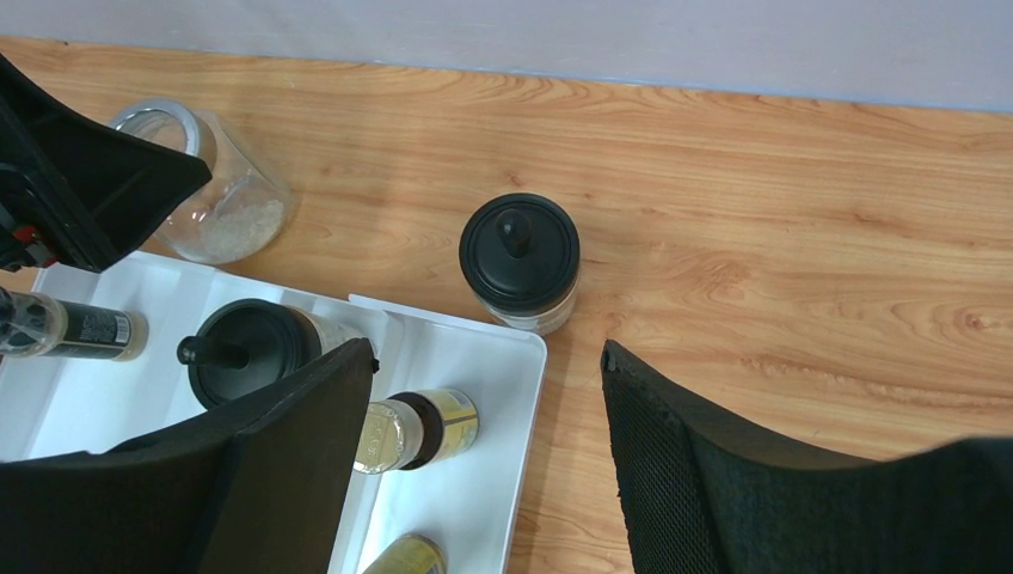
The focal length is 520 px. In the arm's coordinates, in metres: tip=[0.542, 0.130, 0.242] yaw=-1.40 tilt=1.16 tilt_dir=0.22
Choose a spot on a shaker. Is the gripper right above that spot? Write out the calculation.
Shaker: at (519, 254)
Spot straight below the gripper: (526, 401)
Gap right in the picture: about 0.005 m
Gap up in the picture: about 0.062 m
Picture right, in the arm's axes = (cos(yaw), sin(yaw)) = (cos(-1.40), sin(-1.40)) = (0.170, -0.985)
Picture up, in the arm's axes = (-sin(yaw), cos(yaw)) = (0.985, 0.170)
Move = gap right * picture right + gap up * picture up = 0.005 * (0.170, -0.985) + 0.062 * (0.985, 0.170) = (0.062, 0.006) m
Target = tip + move = (0.542, 0.130) + (0.062, 0.006) = (0.604, 0.136) m
Length of the move = sqrt(0.062^2 + 0.006^2) = 0.062 m
Lined up (within 0.02 m)? 0.062 >= 0.02, so no
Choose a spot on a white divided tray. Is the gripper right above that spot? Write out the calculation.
White divided tray: at (79, 403)
Spot straight below the gripper: (526, 401)
Gap right in the picture: about -0.336 m
Gap up in the picture: about -0.001 m
Picture right, in the arm's axes = (cos(yaw), sin(yaw)) = (cos(-1.40), sin(-1.40)) = (0.170, -0.985)
Picture up, in the arm's axes = (-sin(yaw), cos(yaw)) = (0.985, 0.170)
Move = gap right * picture right + gap up * picture up = -0.336 * (0.170, -0.985) + (-0.001) * (0.985, 0.170) = (-0.058, 0.331) m
Target = tip + move = (0.542, 0.130) + (-0.058, 0.331) = (0.484, 0.461) m
Length of the move = sqrt((-0.058)^2 + 0.331^2) = 0.336 m
Lined up (within 0.02 m)? 0.336 >= 0.02, so no
